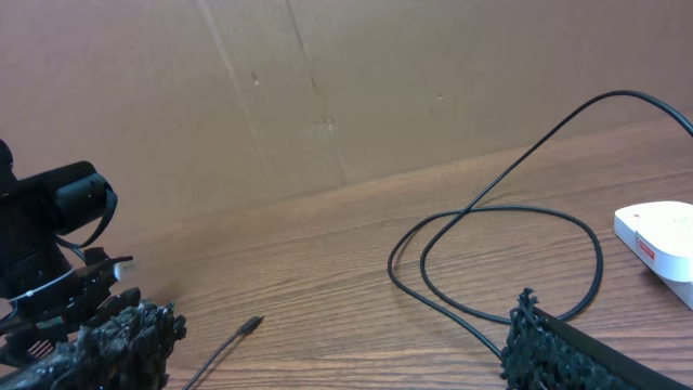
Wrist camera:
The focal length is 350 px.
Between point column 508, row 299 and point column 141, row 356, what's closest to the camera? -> point column 141, row 356
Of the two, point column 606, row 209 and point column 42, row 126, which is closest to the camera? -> point column 606, row 209
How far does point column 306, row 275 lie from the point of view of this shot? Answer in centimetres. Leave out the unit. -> 44.6
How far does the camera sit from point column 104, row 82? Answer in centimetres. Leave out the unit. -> 66.2
